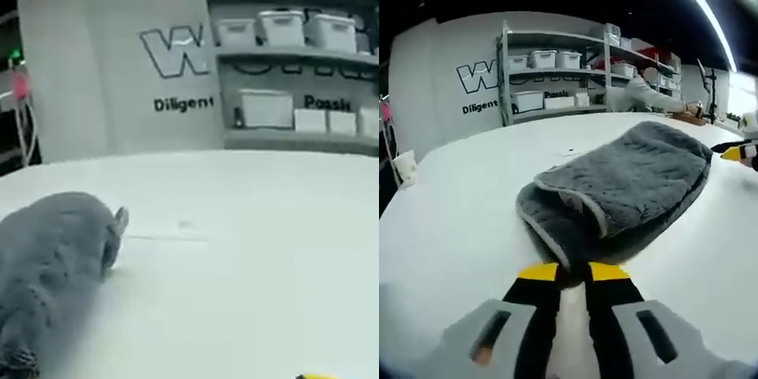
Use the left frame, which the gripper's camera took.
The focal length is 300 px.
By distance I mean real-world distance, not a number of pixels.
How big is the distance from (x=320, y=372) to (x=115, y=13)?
285.2 centimetres

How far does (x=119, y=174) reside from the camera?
69.7 cm

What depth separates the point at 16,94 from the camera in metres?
2.294

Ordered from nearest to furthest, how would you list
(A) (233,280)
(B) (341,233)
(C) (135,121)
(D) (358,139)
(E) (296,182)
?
1. (A) (233,280)
2. (B) (341,233)
3. (E) (296,182)
4. (D) (358,139)
5. (C) (135,121)

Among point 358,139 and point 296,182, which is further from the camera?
point 358,139

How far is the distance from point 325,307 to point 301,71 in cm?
253.1

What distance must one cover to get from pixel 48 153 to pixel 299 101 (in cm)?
228.4

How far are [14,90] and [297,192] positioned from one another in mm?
2650

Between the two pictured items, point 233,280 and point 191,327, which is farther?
point 233,280

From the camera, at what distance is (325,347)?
16.0 centimetres

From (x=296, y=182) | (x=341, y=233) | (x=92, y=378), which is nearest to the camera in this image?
(x=92, y=378)

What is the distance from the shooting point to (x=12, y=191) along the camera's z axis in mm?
642

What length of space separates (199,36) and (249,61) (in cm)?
45.8

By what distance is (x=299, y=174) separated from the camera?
60.5 cm

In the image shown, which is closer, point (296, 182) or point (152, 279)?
point (152, 279)

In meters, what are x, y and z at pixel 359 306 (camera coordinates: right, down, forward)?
(0.140, 0.080, 0.196)

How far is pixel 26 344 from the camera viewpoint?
0.353 feet

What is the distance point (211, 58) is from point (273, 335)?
187.7cm

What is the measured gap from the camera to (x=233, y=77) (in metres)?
2.399

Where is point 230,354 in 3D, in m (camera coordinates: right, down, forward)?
(0.029, 0.097, 0.162)

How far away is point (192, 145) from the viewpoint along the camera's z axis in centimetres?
261.3

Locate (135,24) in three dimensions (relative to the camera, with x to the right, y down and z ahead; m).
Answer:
(-0.380, -1.481, 2.358)

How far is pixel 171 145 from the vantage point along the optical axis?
2634 millimetres
